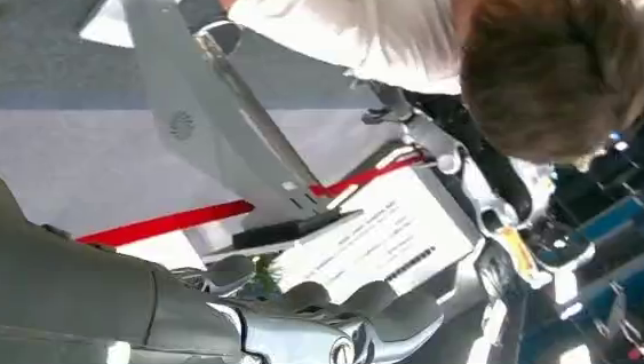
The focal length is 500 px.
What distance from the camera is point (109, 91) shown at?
84.07 inches

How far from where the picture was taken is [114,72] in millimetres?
2038

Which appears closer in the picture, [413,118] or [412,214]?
[413,118]

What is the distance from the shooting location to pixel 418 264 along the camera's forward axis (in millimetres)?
6636

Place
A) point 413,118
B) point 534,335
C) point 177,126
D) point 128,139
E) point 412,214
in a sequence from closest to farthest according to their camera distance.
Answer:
1. point 177,126
2. point 413,118
3. point 128,139
4. point 534,335
5. point 412,214

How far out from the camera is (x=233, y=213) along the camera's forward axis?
1.46m

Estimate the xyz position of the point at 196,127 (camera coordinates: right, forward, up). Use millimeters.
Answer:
(-397, 1548, 172)

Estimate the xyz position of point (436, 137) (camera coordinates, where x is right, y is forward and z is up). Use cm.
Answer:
(44.2, 192.5, 17.2)

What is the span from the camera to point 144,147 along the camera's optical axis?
2.79 meters

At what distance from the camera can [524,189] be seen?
186.8 cm

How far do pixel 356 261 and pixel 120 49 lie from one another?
5235 mm

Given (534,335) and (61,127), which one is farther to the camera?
(534,335)

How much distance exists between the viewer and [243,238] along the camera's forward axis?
4.694ft

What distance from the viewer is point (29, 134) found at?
206.0 centimetres

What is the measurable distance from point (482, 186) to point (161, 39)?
1.22 m

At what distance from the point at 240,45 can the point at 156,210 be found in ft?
5.96

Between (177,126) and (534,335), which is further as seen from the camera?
(534,335)

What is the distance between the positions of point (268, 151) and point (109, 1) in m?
0.73

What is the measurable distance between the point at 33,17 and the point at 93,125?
0.80 m

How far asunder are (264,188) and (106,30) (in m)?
0.86

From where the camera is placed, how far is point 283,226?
4.768 ft

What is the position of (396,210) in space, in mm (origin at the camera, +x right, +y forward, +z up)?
(982, 6616, -369)

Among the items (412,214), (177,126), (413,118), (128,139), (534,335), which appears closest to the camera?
(177,126)
